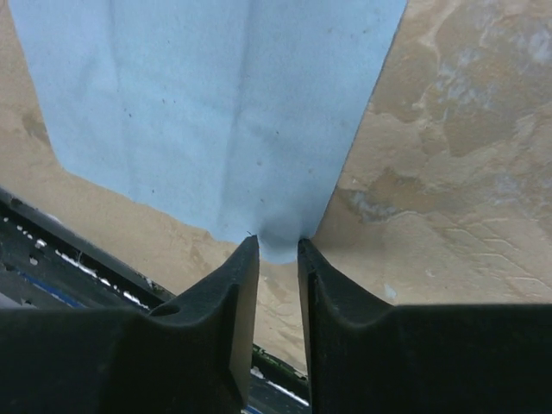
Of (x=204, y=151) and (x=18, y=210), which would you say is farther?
(x=18, y=210)

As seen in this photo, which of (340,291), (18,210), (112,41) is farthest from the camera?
(18,210)

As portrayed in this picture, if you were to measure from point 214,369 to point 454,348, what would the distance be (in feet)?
0.165

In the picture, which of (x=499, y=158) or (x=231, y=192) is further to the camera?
(x=231, y=192)

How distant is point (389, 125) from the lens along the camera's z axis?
10.7 cm

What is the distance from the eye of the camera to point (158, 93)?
0.128 m

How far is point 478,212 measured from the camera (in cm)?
11.4

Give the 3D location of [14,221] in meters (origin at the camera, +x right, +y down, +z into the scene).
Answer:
(-0.184, 0.007, 0.230)

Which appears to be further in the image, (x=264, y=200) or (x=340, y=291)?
(x=264, y=200)

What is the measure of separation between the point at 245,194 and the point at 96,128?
0.074 m

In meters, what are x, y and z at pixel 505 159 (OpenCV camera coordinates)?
(0.068, -0.016, 0.101)

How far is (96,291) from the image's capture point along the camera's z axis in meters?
0.250

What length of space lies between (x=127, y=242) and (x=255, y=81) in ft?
0.445

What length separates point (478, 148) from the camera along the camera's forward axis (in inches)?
4.00

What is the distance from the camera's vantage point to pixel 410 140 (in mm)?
107

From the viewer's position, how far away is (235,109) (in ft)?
0.398

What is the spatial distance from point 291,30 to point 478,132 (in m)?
0.063

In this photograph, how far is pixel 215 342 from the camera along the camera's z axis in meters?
0.065

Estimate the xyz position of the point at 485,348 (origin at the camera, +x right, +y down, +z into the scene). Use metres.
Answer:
(0.018, 0.012, 0.029)

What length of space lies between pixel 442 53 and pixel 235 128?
2.80 inches

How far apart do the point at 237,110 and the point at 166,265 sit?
4.57 inches

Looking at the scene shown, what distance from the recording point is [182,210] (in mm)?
165

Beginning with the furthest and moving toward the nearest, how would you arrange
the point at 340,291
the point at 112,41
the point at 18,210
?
the point at 18,210, the point at 112,41, the point at 340,291
